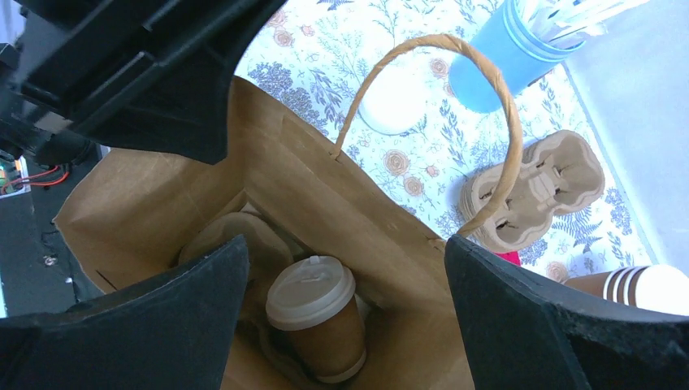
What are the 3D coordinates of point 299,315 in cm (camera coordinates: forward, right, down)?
(30.0, -4.1, 10.0)

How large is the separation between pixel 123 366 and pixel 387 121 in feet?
1.457

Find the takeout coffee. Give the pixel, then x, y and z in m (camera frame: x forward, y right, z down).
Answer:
[313,318], at (0.299, -0.030, 0.102)

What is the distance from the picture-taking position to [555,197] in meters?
0.495

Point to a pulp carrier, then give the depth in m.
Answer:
[236,239], 0.137 m

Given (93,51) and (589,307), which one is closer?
(589,307)

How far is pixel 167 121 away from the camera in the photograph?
16.2 centimetres

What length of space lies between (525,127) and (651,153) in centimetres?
19.4

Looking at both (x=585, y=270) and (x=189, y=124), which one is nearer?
(x=189, y=124)

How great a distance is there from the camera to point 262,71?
0.483m

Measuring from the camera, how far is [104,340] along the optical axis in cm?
6.2

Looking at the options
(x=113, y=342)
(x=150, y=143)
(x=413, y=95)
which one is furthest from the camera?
(x=413, y=95)

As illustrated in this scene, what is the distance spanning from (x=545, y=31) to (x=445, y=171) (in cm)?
20.7

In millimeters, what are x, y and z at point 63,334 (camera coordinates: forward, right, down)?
(53, -44, 21)

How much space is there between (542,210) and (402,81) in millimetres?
255

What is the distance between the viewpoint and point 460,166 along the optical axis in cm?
51.8

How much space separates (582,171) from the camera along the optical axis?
49.0 cm

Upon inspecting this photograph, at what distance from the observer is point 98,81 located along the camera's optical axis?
0.122 m

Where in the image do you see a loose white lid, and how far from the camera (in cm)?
[394,101], 48.6 cm

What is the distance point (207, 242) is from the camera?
1.138 feet
